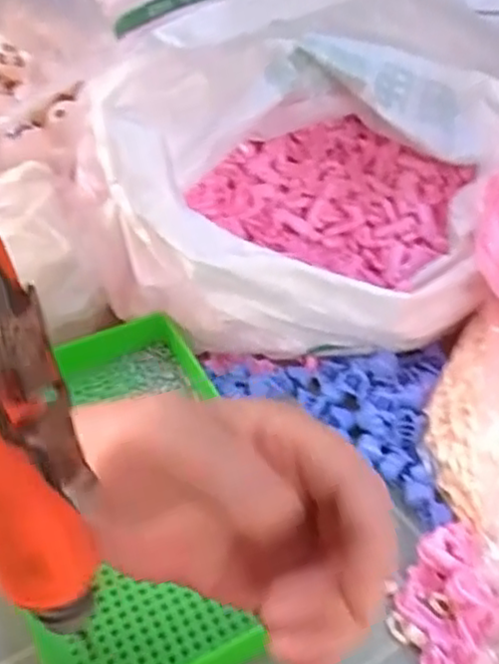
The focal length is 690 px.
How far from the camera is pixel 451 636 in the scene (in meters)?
0.354

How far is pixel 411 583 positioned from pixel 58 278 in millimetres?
313

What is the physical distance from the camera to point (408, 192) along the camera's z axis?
595 mm

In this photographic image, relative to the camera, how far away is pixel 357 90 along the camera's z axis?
0.545 m

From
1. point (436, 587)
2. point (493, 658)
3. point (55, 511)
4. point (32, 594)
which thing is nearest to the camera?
point (55, 511)

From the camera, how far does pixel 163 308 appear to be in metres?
0.498

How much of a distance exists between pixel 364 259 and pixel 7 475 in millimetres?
445

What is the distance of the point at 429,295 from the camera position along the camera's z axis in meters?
0.459

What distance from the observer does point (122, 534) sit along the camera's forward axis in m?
0.251

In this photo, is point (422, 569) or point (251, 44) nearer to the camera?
point (422, 569)

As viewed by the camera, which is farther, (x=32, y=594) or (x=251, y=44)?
(x=251, y=44)

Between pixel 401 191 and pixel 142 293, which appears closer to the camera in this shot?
pixel 142 293

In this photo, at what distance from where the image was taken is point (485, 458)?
38.3 cm

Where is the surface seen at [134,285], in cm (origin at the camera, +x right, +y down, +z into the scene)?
(-8.2, -3.4, 49.9)

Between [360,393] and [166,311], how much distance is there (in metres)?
0.150

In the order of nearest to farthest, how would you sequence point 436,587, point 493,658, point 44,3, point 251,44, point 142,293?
point 493,658
point 436,587
point 142,293
point 251,44
point 44,3

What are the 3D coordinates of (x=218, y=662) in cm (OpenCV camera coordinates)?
(-1.5, 15.8, 32.6)

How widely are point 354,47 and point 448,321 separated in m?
0.241

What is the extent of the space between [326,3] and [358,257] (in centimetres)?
21.2

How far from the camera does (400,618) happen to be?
36.6 cm

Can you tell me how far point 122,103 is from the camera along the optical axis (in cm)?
51.6

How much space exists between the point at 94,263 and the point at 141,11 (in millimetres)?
299

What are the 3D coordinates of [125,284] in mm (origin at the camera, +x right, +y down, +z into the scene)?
(-89, -34, 500)
